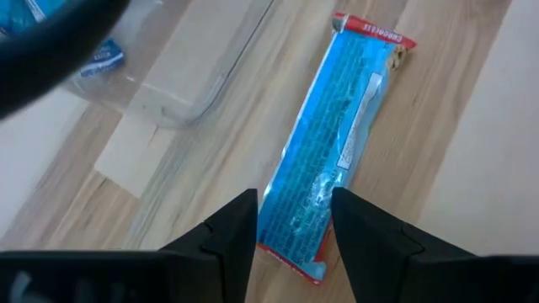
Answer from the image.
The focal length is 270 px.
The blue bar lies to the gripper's right.
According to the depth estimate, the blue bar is 12 centimetres from the camera.
